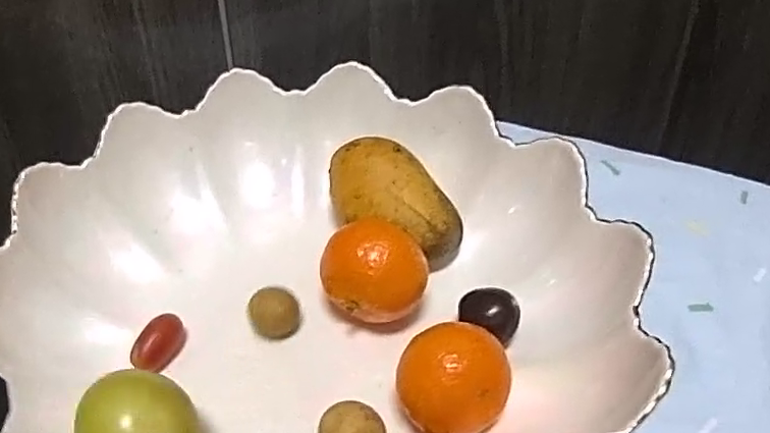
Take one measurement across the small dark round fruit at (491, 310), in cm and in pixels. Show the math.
True size ≈ 2.7 cm
Edge pixels: (464, 294), (518, 326)
Size in the image = √((518 − 464)² + (326 − 294)²) = 63 px
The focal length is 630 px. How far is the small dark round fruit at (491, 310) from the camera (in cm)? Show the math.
Distance from the camera = focal length × true size / size in the image = 630 × 2.7 / 63 = 27.0 cm
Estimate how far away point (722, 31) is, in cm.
50.2
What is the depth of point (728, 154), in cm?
54.4
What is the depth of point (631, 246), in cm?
24.0
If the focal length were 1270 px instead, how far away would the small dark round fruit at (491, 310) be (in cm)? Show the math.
Distance from the camera = focal length × true size / size in the image = 1270 × 2.7 / 63 = 54.4 cm
